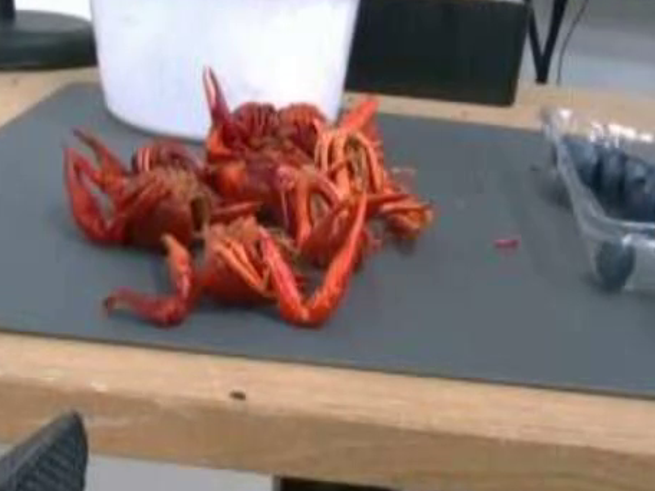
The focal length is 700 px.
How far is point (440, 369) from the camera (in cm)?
27.6
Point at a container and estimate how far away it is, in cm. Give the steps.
Location: (269, 22)
Edge pixels: (97, 47), (349, 48)
Span in the image = sqrt((349 - 97)^2 + (48 - 47)^2) = 252 px
Physical span: about 18.4 cm
Distance = focal length * physical span / span in the image = 700 * 18.4 / 252 = 51.1 cm
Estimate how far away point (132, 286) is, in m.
0.310
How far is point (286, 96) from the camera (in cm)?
49.6
